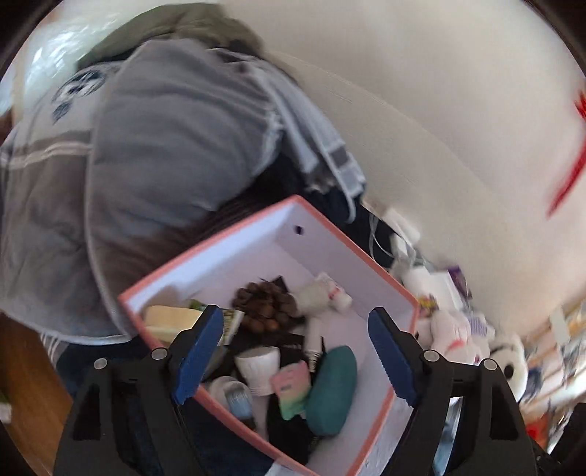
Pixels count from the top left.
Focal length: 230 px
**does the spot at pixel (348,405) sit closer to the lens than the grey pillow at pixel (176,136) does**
No

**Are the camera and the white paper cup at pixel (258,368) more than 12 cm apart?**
Yes

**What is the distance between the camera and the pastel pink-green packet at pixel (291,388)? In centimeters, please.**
As far as I can tell, the pastel pink-green packet at pixel (291,388) is 26 cm from the camera.

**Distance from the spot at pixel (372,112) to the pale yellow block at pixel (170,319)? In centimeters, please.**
From the pale yellow block at pixel (170,319) to the spot at pixel (372,112) it is 71 cm.

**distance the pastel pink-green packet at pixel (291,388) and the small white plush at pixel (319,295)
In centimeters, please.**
Measured in 3D, the distance from the pastel pink-green packet at pixel (291,388) to the small white plush at pixel (319,295) is 17 cm.

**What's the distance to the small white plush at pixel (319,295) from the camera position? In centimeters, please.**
The distance from the camera to the small white plush at pixel (319,295) comes out to 38 cm.

